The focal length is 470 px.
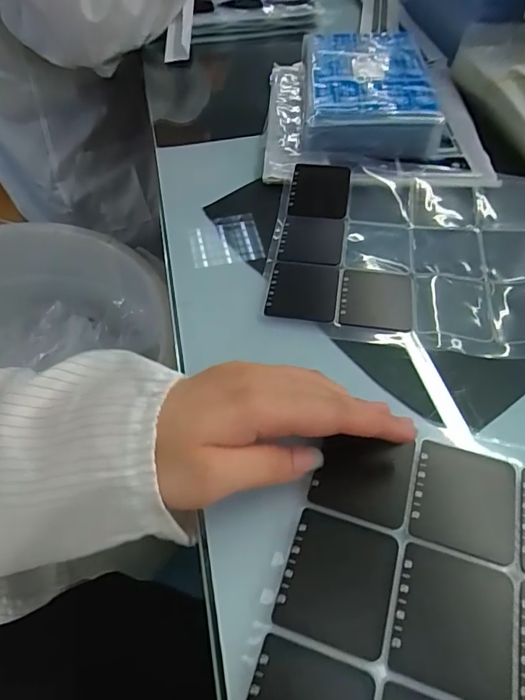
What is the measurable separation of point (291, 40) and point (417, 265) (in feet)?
1.633

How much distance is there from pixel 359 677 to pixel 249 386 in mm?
133

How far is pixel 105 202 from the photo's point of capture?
2.773 ft

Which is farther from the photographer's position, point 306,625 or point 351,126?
point 351,126

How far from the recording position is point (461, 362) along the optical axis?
0.980ft

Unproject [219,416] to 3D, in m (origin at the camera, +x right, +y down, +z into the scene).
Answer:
(-0.020, 0.030, 0.214)

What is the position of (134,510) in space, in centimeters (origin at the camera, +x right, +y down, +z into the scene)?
(-5.8, 7.3, 21.4)

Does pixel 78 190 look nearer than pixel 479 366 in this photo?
No

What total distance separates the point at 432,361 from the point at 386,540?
0.120 meters

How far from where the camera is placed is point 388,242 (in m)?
0.381

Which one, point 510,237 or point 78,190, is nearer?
point 510,237

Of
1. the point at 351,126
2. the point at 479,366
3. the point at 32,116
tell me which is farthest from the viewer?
the point at 32,116

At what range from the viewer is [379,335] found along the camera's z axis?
0.313 meters

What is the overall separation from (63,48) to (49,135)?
195 millimetres

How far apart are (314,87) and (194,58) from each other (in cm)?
29.8

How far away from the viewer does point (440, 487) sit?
0.249 m

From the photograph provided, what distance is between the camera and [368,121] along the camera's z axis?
1.339 feet

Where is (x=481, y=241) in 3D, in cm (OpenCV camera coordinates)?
(17.2, -8.5, 36.8)

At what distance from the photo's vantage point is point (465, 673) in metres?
0.198

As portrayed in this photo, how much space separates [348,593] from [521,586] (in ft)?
0.265

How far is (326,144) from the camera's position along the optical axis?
1.373ft

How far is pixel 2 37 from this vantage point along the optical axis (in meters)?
0.637

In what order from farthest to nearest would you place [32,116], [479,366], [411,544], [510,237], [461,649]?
[32,116] → [510,237] → [479,366] → [411,544] → [461,649]
